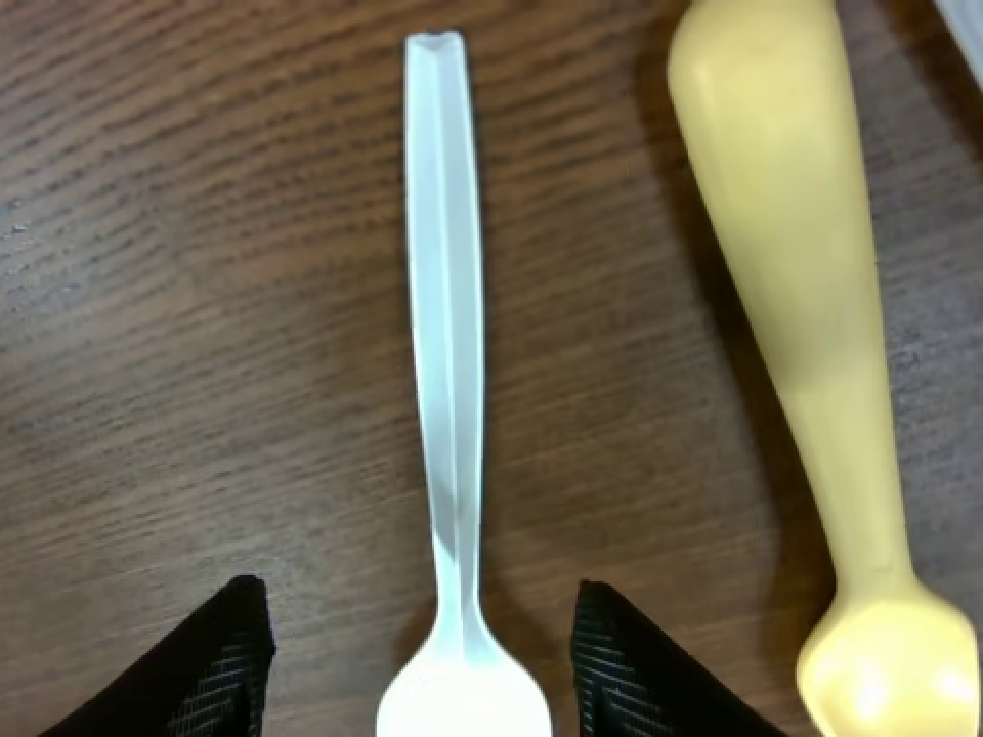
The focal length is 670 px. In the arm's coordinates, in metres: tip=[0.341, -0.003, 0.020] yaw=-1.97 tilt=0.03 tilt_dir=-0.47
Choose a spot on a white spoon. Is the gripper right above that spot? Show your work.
White spoon: pixel (459, 695)
Where the gripper would land: (419, 485)
Offset right in the picture ≈ 0.010 m
Offset up in the picture ≈ -0.051 m
Picture right, in the arm's axes = (cos(yaw), sin(yaw)) = (cos(-1.97), sin(-1.97)) = (-0.389, -0.921)
Picture up, in the arm's axes = (-sin(yaw), cos(yaw)) = (0.921, -0.389)
Move = offset right × picture right + offset up × picture up = 0.010 × (-0.389, -0.921) + (-0.051) × (0.921, -0.389) = (-0.051, 0.011) m
Target = tip + move = (0.341, -0.003) + (-0.051, 0.011) = (0.290, 0.008) m
Length of the move = √((-0.051)² + 0.011²) = 0.052 m
Lined up (within 0.02 m)? 0.052 ≥ 0.02, so no
